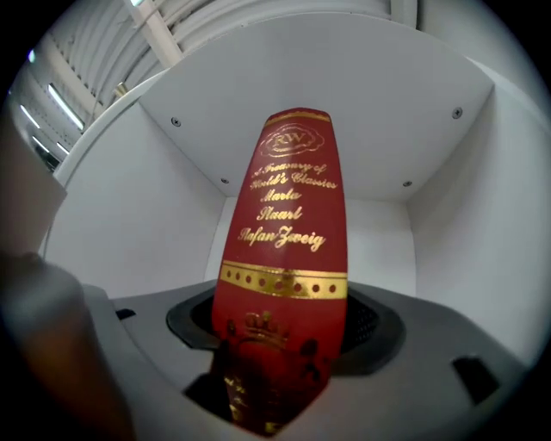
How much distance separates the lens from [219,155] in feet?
0.55

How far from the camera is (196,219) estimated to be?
0.19 meters

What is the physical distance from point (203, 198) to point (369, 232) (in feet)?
0.92

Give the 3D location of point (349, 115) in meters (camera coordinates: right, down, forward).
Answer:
(0.069, -0.097, 0.096)

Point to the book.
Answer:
(287,232)

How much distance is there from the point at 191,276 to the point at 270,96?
262mm

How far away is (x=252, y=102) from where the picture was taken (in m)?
0.10

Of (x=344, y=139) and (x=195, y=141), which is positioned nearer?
(x=344, y=139)

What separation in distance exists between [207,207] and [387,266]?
1.026 feet

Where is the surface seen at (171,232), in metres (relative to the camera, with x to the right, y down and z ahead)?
(-0.148, 0.022, 0.151)

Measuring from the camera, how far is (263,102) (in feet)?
0.33

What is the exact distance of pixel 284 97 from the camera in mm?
93

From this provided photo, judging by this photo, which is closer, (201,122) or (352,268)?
(201,122)

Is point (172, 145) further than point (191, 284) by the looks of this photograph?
No

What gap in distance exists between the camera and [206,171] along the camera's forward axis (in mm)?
197

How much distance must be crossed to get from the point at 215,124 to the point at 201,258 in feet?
0.68

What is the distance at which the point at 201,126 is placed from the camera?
4.87 inches

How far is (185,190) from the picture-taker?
6.72 inches
